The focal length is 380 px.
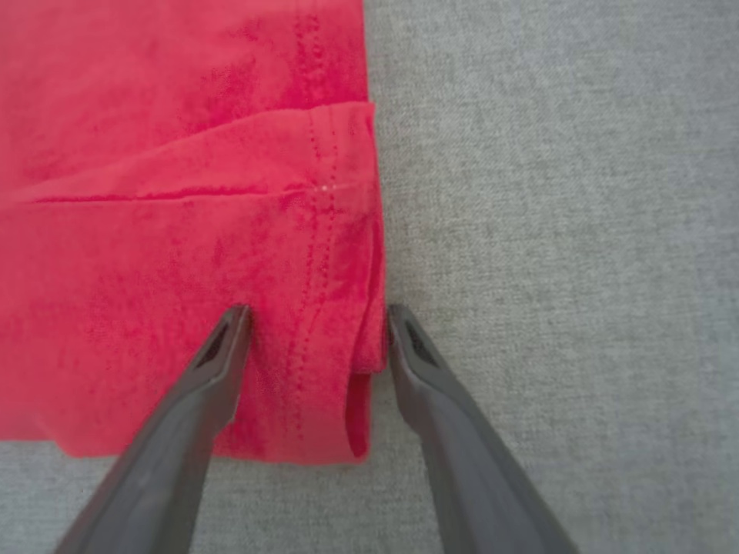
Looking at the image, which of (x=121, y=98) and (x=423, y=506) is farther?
(x=121, y=98)

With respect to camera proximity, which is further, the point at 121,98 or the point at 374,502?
the point at 121,98

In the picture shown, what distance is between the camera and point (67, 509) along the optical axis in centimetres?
8.9

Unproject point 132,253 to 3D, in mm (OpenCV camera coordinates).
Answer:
(-65, -6, 98)

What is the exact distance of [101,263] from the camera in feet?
0.320

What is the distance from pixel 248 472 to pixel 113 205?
0.265ft

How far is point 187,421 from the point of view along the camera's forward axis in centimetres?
6.4

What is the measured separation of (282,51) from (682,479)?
14.9 centimetres

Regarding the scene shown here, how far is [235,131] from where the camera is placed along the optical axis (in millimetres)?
102

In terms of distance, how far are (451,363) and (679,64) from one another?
109mm

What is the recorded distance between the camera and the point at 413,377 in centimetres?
7.5

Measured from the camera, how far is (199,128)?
0.351 ft

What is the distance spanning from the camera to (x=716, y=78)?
112 mm

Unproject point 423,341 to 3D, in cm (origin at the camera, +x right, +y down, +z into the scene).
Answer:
(1.2, 1.4, 8.4)

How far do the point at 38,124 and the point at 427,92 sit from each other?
0.125 metres

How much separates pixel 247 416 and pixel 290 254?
43mm

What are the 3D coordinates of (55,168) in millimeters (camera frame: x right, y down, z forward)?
(-98, -34, 106)

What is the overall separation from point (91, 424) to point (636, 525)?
13.7 centimetres

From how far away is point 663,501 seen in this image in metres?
0.090

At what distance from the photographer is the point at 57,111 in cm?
11.0
